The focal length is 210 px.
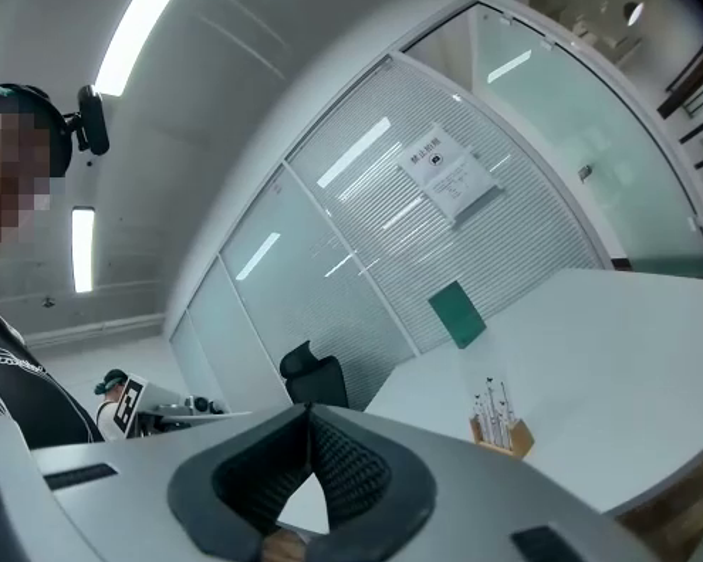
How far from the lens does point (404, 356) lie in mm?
1219

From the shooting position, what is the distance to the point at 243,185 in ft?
5.719

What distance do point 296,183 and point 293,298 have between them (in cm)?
86.5

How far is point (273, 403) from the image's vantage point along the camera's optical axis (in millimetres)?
1713

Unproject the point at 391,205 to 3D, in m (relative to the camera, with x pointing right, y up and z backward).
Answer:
(0.233, 0.434, -1.219)

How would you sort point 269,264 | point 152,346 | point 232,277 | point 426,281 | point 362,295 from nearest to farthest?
1. point 426,281
2. point 362,295
3. point 269,264
4. point 232,277
5. point 152,346

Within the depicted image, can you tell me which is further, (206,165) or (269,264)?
(206,165)

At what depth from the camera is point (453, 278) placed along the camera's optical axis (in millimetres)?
1098

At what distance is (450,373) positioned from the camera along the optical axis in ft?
2.318

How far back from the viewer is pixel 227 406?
2.094 m

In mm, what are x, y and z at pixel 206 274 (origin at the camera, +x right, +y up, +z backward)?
(-1625, 103, -2082)

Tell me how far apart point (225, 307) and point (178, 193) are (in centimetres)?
182.4

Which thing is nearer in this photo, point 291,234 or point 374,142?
point 374,142

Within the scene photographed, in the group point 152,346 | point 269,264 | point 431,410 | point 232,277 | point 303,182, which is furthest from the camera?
point 152,346

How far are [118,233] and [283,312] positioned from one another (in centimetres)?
285.6

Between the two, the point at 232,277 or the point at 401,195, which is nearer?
the point at 401,195

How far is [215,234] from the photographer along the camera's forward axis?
6.411ft

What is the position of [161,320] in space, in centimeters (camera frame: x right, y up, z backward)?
(-324.6, -61.6, -275.5)

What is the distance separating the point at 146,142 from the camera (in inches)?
58.68

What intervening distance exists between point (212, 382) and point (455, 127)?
3.425 metres

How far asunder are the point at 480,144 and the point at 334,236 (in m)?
0.994

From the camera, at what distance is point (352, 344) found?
4.452 ft

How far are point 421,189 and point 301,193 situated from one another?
0.817 metres
